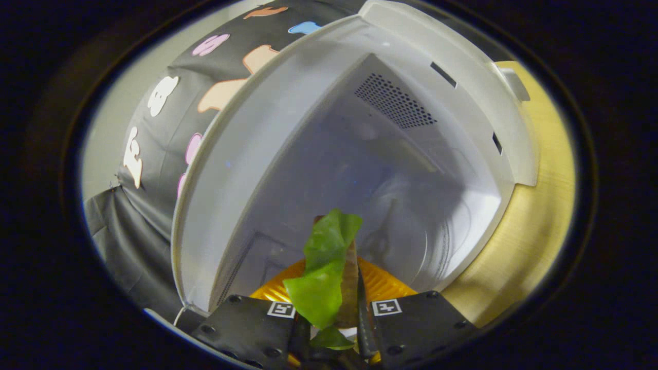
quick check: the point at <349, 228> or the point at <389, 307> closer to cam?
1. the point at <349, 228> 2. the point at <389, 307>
2
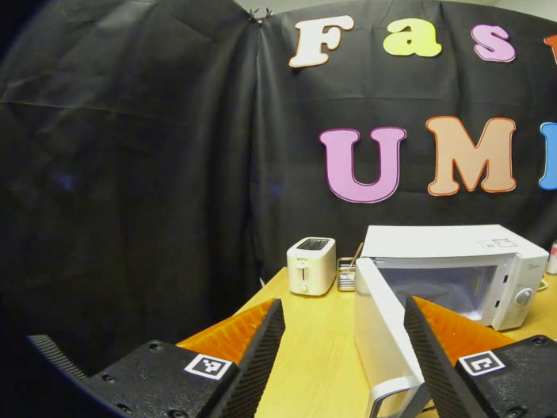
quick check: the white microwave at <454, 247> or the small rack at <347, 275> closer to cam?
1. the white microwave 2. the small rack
1
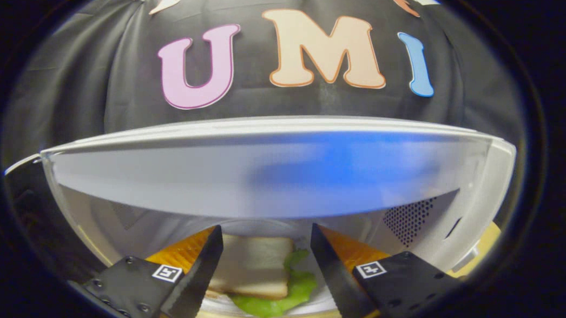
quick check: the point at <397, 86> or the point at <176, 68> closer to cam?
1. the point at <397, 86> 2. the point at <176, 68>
2
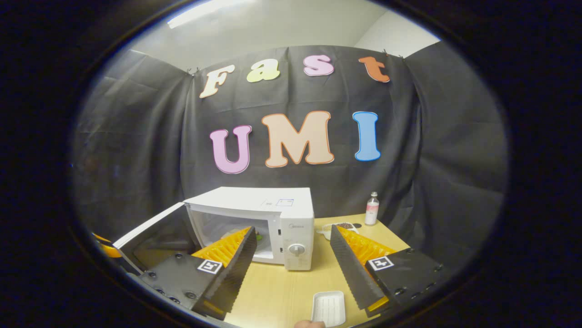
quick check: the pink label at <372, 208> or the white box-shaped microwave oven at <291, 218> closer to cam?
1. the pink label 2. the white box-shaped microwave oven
2
